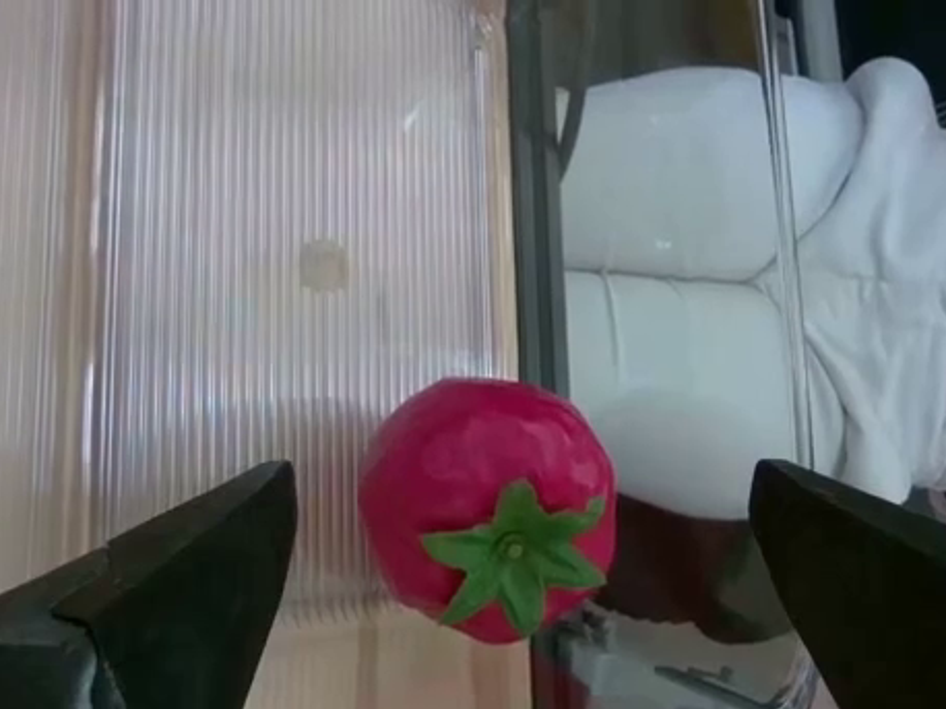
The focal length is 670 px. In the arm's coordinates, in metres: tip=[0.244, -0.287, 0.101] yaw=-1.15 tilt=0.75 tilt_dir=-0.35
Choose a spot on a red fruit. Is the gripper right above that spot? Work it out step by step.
Red fruit: at (486, 482)
Going straight down, the gripper lands at: (409, 493)
Error right in the image ≈ 0.013 m
Error up in the image ≈ 0.003 m
Image right, in the arm's axes = (cos(yaw), sin(yaw)) = (cos(-1.15), sin(-1.15)) = (0.408, -0.913)
Image up, in the arm's axes = (-sin(yaw), cos(yaw)) = (0.913, 0.408)
Move = error right × image right + error up × image up = 0.013 × (0.408, -0.913) + 0.003 × (0.913, 0.408) = (0.008, -0.011) m
Target = tip + move = (0.244, -0.287) + (0.008, -0.011) = (0.252, -0.298) m
Distance to move = √(0.008² + (-0.011)²) = 0.014 m
Lined up (within 0.02 m)? 0.014 < 0.02, so yes
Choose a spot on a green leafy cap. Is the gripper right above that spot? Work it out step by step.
Green leafy cap: at (519, 557)
Going straight down, the gripper lands at: (409, 493)
Error right in the image ≈ 0.023 m
Error up in the image ≈ -0.013 m
Image right, in the arm's axes = (cos(yaw), sin(yaw)) = (cos(-1.15), sin(-1.15)) = (0.408, -0.913)
Image up, in the arm's axes = (-sin(yaw), cos(yaw)) = (0.913, 0.408)
Move = error right × image right + error up × image up = 0.023 × (0.408, -0.913) + (-0.013) × (0.913, 0.408) = (-0.002, -0.026) m
Target = tip + move = (0.244, -0.287) + (-0.002, -0.026) = (0.242, -0.313) m
Distance to move = √((-0.002)² + (-0.026)²) = 0.026 m
Lined up (within 0.02 m)? 0.026 ≥ 0.02, so no
